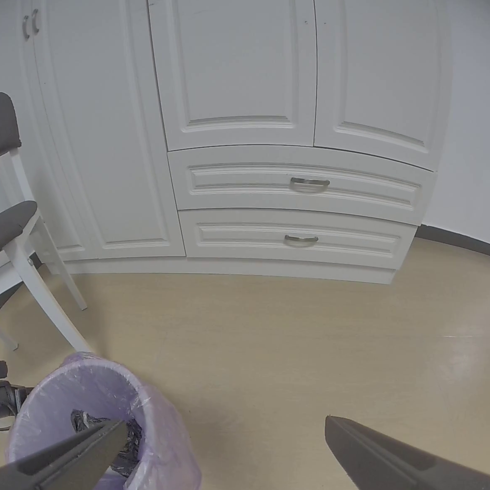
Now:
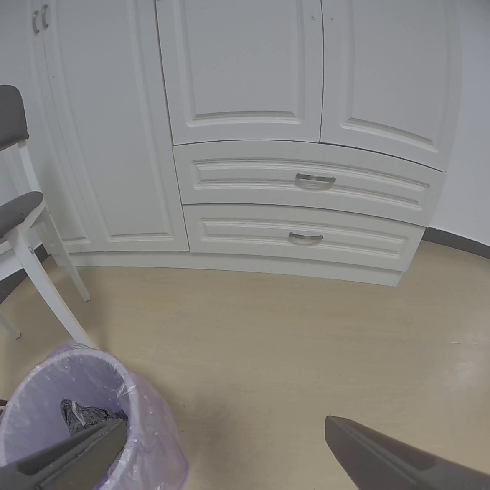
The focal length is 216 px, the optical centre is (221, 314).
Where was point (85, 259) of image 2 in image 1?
[80, 266]
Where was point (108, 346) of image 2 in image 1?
[108, 354]
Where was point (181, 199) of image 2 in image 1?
[176, 204]
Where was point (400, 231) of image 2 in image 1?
[393, 230]
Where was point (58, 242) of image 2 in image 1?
[53, 251]
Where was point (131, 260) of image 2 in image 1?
[127, 266]
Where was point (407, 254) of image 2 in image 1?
[401, 252]
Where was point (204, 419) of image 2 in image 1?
[210, 424]
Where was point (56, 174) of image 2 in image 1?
[49, 182]
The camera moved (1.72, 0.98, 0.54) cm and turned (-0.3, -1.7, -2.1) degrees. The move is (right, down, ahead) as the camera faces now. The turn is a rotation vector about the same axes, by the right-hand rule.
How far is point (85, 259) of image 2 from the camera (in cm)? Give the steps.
Same point in image 1: (80, 266)
Lens distortion: too large to triangulate
Depth ≈ 91.5 cm
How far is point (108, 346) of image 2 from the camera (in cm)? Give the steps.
Same point in image 1: (108, 354)
Lens distortion: too large to triangulate
Depth ≈ 60.1 cm
